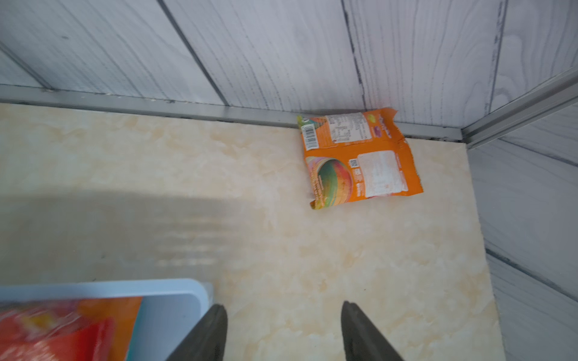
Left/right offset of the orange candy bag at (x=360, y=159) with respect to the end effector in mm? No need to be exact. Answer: 104 right
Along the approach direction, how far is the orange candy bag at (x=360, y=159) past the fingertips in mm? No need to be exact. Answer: 213
